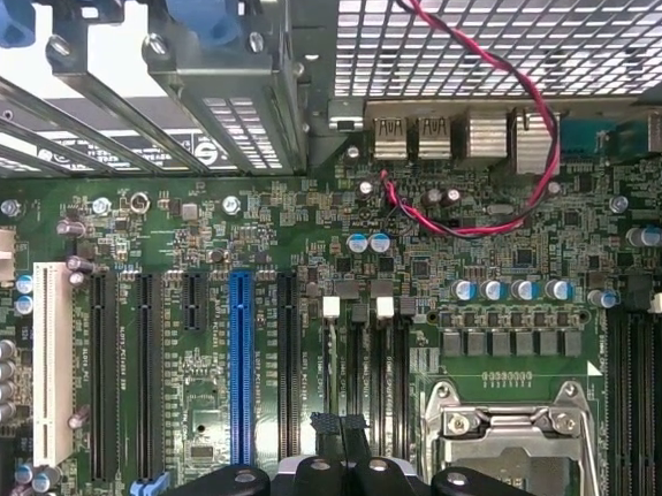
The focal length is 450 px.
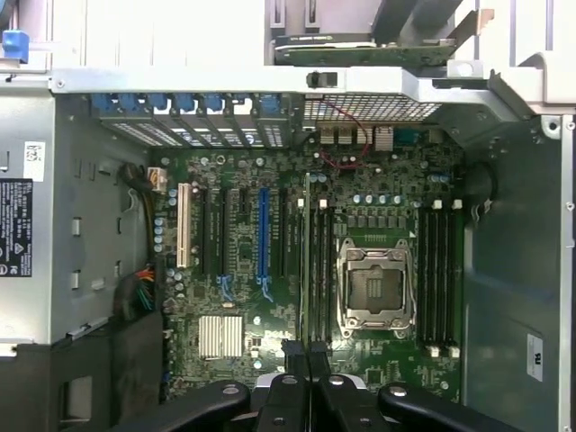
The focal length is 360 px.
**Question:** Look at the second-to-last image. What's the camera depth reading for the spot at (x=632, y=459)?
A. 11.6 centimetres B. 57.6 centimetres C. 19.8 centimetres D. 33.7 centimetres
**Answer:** C

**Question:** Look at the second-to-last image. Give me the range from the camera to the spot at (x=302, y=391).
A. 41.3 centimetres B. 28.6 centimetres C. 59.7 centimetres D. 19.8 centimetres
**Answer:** D

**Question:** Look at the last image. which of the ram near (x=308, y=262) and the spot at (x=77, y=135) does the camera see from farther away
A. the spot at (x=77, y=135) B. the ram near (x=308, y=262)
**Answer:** B

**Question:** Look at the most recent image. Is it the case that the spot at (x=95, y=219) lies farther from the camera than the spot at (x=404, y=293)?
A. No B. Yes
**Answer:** A

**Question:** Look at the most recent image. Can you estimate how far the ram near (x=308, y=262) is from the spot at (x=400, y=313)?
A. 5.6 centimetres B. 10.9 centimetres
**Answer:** B

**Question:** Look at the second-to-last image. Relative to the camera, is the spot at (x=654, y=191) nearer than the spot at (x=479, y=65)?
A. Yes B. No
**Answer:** B

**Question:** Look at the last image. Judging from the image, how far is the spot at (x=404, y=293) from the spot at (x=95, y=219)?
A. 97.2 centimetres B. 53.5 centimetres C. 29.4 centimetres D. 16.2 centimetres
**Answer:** C

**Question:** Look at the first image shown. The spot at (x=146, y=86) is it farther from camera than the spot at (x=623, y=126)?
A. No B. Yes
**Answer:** A

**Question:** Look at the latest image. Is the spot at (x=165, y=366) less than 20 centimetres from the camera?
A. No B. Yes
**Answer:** A

